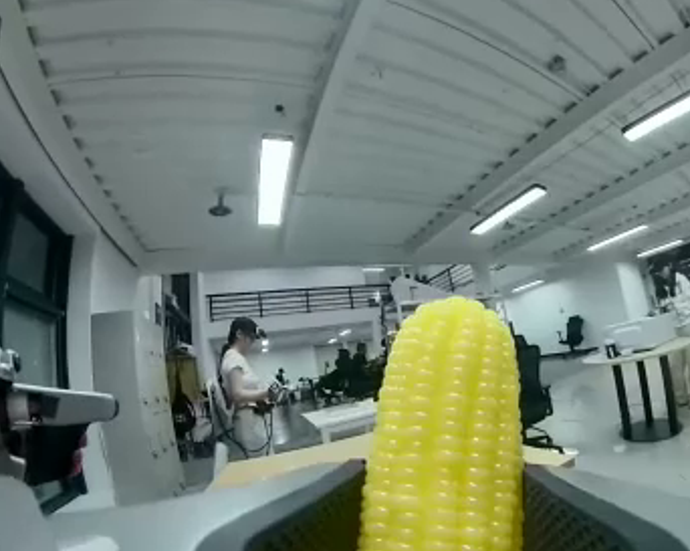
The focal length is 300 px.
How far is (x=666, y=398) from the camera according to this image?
1.329 meters

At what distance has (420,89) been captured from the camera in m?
1.962

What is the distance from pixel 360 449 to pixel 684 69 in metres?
3.439

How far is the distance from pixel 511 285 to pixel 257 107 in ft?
15.774

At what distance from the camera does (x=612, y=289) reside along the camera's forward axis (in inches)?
137.71

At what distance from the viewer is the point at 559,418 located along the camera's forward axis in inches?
100.91

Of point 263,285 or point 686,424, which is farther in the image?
point 263,285

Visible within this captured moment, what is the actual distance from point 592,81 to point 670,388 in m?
2.509

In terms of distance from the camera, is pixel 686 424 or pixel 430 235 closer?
pixel 686 424

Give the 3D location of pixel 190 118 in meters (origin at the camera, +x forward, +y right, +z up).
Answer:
(2.068, -1.111, 1.076)

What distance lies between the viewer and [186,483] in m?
2.987

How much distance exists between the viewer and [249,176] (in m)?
2.798

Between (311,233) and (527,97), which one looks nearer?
(527,97)

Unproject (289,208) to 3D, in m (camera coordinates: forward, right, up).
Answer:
(3.094, -0.549, 0.644)

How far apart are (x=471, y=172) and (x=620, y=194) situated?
219.7 cm

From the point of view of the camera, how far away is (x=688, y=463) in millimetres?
873

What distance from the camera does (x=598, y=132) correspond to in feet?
6.910

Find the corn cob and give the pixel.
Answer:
(440, 527)
